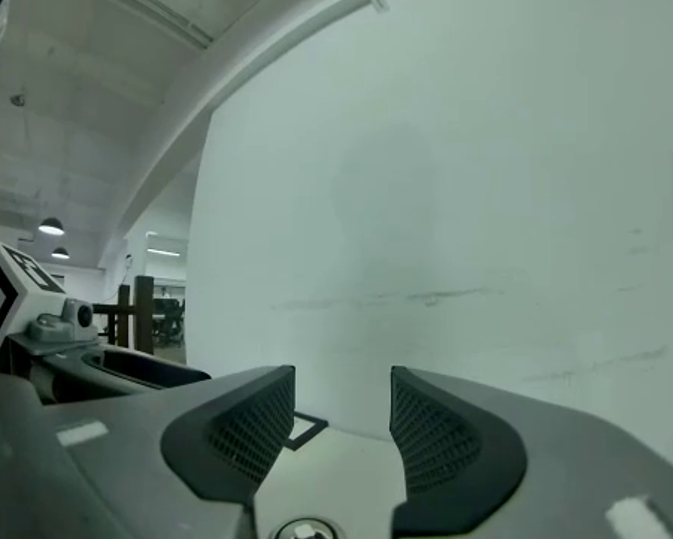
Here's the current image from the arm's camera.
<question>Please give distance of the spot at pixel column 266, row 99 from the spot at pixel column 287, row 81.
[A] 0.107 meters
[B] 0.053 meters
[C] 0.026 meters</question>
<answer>A</answer>
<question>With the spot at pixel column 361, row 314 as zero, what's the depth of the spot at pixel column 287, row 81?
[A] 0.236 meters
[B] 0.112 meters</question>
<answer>A</answer>
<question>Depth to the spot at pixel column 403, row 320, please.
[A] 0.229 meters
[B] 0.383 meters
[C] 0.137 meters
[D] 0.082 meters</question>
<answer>B</answer>
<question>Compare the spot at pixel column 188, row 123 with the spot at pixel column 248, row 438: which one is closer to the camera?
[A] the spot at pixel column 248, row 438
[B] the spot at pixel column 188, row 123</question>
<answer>A</answer>
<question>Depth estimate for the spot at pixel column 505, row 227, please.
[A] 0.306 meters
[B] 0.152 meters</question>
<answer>A</answer>
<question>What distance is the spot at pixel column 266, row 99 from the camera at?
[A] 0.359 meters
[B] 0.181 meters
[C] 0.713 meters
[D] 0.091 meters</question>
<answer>C</answer>
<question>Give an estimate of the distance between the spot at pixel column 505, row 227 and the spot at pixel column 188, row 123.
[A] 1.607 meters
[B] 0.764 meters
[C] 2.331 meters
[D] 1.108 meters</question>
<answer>A</answer>
